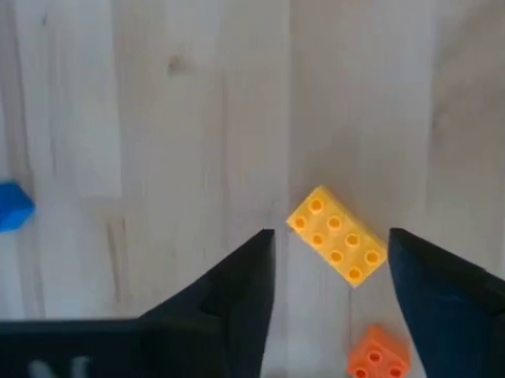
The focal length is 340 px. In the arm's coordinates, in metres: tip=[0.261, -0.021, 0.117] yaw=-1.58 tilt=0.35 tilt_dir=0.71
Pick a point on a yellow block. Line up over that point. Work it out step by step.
Yellow block: pixel (337, 235)
Going straight down, the gripper lands at: (356, 197)
Error right in the picture ≈ -0.012 m
Error up in the picture ≈ -0.023 m
Picture right, in the arm's axes = (cos(yaw), sin(yaw)) = (cos(-1.58), sin(-1.58)) = (-0.009, -1.000)
Picture up, in the arm's axes = (-sin(yaw), cos(yaw)) = (1.000, -0.009)
Move = error right × picture right + error up × picture up = -0.012 × (-0.009, -1.000) + (-0.023) × (1.000, -0.009) = (-0.023, 0.012) m
New position = tip + move = (0.261, -0.021) + (-0.023, 0.012) = (0.238, -0.009) m
Length of the move = √((-0.023)² + 0.012²) = 0.026 m
Lined up already (within 0.02 m)? 0.026 ≥ 0.02, so no
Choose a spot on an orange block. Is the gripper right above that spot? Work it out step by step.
Orange block: pixel (377, 355)
Going straight down, the gripper lands at: (356, 197)
Error right in the picture ≈ 0.016 m
Error up in the picture ≈ -0.110 m
Picture right, in the arm's axes = (cos(yaw), sin(yaw)) = (cos(-1.58), sin(-1.58)) = (-0.009, -1.000)
Picture up, in the arm's axes = (-sin(yaw), cos(yaw)) = (1.000, -0.009)
Move = error right × picture right + error up × picture up = 0.016 × (-0.009, -1.000) + (-0.110) × (1.000, -0.009) = (-0.110, -0.015) m
New position = tip + move = (0.261, -0.021) + (-0.110, -0.015) = (0.151, -0.036) m
Length of the move = √((-0.110)² + (-0.015)²) = 0.111 m
Lined up (within 0.02 m)? 0.111 ≥ 0.02, so no
